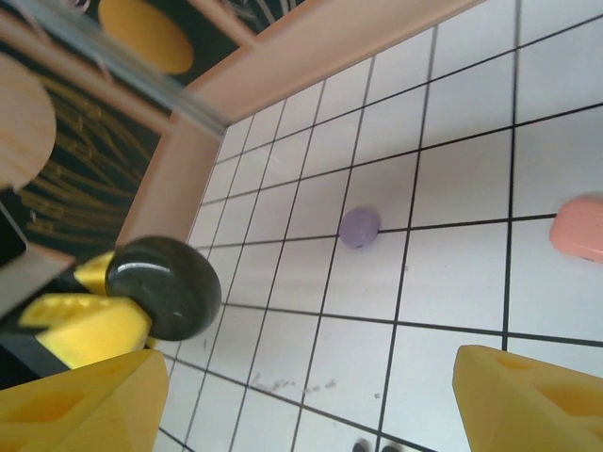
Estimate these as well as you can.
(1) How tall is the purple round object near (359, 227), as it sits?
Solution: It stands 0.8 inches high.
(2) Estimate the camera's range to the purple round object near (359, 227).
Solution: Approximately 16.6 inches.
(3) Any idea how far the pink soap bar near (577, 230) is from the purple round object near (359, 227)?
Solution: I get 8.0 inches.
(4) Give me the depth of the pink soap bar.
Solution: The depth is 10.7 inches.
